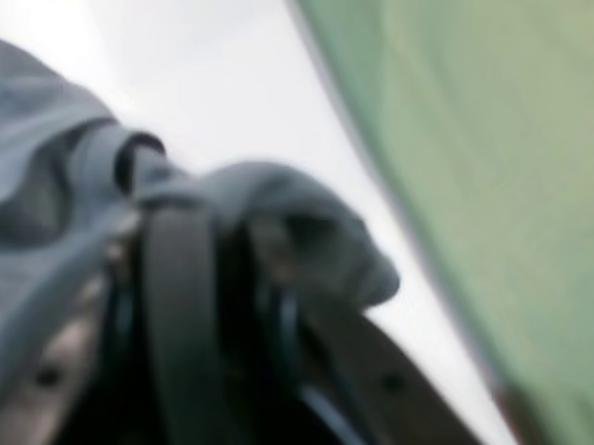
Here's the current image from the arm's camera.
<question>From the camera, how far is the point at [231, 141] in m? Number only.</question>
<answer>0.383</answer>
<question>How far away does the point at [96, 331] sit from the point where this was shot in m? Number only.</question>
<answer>0.089</answer>
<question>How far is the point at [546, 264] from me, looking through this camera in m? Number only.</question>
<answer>0.352</answer>
